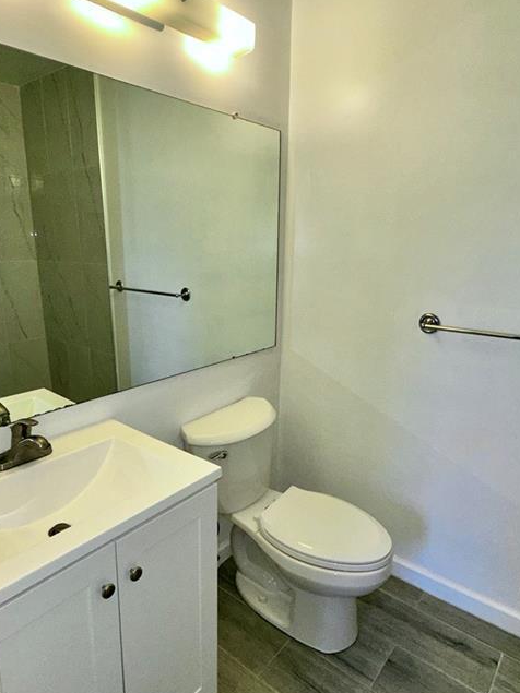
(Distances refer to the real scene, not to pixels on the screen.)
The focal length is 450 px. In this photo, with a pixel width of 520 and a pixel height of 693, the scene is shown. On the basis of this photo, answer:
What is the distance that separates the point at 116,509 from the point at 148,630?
12.4 inches

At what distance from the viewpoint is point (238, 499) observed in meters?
1.69

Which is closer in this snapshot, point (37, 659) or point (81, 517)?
point (37, 659)

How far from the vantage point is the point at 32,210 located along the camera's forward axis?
1145mm

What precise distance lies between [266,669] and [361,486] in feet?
2.54

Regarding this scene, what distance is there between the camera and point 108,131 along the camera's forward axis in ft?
4.35

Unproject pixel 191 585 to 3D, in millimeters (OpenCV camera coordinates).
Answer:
(-171, 595, 1113)

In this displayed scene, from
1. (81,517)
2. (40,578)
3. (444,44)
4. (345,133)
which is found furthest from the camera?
(345,133)

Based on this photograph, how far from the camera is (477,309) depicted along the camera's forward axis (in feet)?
5.06

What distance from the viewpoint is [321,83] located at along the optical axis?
1.75 meters

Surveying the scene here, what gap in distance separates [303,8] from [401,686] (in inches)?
96.3

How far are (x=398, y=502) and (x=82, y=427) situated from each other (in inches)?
50.7

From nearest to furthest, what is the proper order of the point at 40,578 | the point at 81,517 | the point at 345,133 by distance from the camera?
1. the point at 40,578
2. the point at 81,517
3. the point at 345,133

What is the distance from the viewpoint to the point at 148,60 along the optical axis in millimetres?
1323

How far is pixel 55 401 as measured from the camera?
1227mm

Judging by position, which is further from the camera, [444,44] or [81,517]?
[444,44]

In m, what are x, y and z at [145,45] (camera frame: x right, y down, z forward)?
(-0.34, -0.89, 1.31)

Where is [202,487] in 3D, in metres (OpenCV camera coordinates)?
(-0.14, 0.34, 1.09)

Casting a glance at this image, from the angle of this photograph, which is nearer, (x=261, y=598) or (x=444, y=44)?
(x=444, y=44)

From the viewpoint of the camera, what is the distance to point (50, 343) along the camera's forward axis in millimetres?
1239

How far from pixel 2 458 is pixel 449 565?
1643 millimetres

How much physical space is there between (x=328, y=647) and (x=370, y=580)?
371mm

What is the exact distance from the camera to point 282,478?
2225 millimetres
